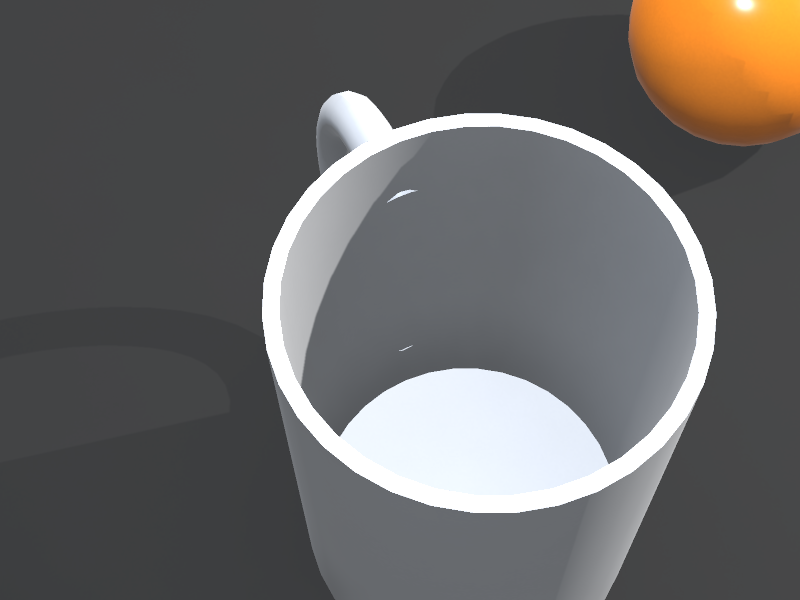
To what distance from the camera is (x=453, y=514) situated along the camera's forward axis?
211 mm

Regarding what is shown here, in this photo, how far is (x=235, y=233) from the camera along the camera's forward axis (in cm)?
36.1

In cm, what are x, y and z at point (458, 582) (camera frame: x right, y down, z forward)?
(1.1, 5.2, 24.4)

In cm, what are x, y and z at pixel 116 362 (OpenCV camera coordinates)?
(-7.3, 1.6, 34.3)

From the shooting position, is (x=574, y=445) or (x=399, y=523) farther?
(x=574, y=445)

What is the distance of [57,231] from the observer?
14.24 inches

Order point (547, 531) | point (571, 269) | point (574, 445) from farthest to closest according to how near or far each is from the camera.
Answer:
point (574, 445) → point (571, 269) → point (547, 531)

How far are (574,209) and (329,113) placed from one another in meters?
0.054

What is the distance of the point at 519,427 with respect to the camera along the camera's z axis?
1.077ft

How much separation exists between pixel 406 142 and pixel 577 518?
0.075 metres

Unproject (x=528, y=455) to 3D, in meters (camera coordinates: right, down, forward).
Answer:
(0.032, 0.038, 0.325)

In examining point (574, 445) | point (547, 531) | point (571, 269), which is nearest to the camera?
point (547, 531)

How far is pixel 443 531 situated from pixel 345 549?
4.5cm

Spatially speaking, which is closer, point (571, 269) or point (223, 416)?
point (571, 269)

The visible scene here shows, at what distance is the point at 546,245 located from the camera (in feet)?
0.905

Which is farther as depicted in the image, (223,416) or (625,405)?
(223,416)

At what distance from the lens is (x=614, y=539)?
0.249m

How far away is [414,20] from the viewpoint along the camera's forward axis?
39.5cm

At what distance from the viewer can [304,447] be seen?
0.749 feet

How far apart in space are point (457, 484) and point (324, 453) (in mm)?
109

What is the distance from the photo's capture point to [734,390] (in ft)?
1.104

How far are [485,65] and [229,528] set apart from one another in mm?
156

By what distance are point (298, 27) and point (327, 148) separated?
0.116m
